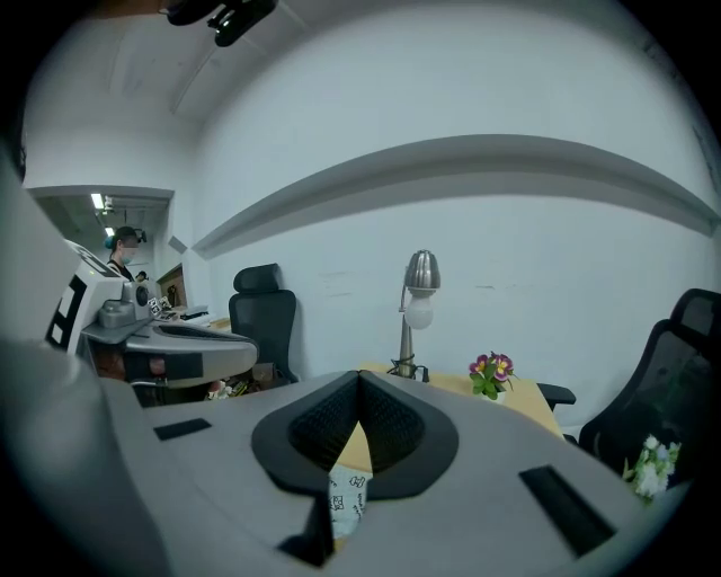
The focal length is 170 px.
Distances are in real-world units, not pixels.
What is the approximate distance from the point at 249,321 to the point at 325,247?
25.78 inches

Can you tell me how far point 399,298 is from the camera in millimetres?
698

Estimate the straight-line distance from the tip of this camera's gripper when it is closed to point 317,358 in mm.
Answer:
951

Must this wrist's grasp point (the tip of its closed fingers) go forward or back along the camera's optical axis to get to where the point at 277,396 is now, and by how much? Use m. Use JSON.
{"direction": "back", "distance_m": 0.041}

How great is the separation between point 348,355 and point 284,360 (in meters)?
0.349

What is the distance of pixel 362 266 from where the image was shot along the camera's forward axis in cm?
74.8

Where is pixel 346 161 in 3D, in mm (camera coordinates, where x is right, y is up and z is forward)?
(-45, 467, 547)

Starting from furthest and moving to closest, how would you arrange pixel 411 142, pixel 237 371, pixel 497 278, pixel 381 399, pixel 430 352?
pixel 430 352, pixel 497 278, pixel 411 142, pixel 237 371, pixel 381 399

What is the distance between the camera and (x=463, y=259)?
57.2 cm

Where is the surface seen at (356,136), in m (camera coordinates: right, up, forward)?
(-0.007, 0.563, 0.513)

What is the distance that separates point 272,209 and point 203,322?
1004 mm

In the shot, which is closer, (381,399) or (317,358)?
(381,399)

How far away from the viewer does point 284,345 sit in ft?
2.781

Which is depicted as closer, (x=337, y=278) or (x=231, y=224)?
(x=337, y=278)

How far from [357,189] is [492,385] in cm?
83.1

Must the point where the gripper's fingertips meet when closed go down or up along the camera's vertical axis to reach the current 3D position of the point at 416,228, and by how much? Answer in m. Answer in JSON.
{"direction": "up", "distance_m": 0.286}

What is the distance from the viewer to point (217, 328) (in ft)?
3.302

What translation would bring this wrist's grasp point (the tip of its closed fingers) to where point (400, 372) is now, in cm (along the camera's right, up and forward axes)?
(12.8, -19.3, 34.6)

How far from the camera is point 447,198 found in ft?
1.839

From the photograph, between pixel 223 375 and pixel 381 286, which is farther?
pixel 381 286

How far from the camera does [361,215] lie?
71.6 centimetres

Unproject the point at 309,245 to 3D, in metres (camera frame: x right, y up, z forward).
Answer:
(-0.257, 0.220, 0.852)

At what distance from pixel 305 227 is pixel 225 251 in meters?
0.958

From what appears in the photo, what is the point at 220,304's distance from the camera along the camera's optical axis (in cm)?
142.8

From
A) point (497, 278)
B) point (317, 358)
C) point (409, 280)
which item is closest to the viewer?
point (409, 280)

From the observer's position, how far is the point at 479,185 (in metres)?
0.501

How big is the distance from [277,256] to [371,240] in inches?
23.58
